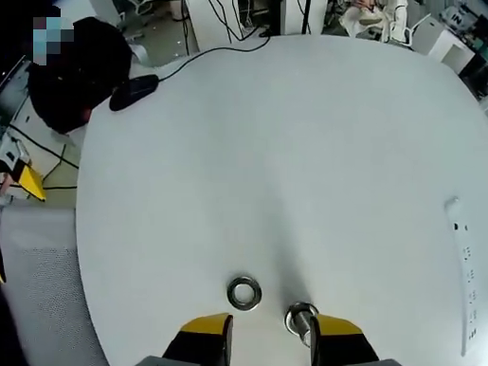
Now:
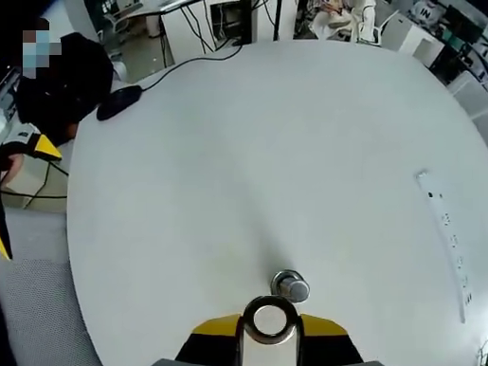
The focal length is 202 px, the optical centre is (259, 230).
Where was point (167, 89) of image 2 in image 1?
[187, 79]
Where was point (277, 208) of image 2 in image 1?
[300, 228]
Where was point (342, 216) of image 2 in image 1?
[366, 243]
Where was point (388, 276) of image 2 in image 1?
[401, 307]
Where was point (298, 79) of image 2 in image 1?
[332, 80]
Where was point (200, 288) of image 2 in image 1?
[212, 306]
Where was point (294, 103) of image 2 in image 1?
[326, 108]
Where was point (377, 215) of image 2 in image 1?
[401, 244]
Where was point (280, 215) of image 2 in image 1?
[302, 237]
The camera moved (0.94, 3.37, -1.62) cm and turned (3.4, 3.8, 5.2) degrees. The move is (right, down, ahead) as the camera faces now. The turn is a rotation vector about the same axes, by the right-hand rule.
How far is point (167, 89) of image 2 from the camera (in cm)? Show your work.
Same point in image 1: (187, 79)
Lens distortion: too large to triangulate
Estimated depth ≈ 28.3 cm
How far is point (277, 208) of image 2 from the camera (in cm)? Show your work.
Same point in image 1: (300, 228)
Lens distortion: small
Without the rotation = (300, 228) rotated by (-3.4, -3.8, -5.2) degrees = (286, 237)
Parallax in y = 237 - 208 = 29 px
Pixels from centre = 237 - 230 = 7 px
Depth = (focal length · move down - pixels from centre · move ahead) / parallax = (202 · 3.37 - 7 · (-1.62)) / 29 = (680.74 - (-11.34)) / 29 = 692.08 / 29 = 23.9 cm
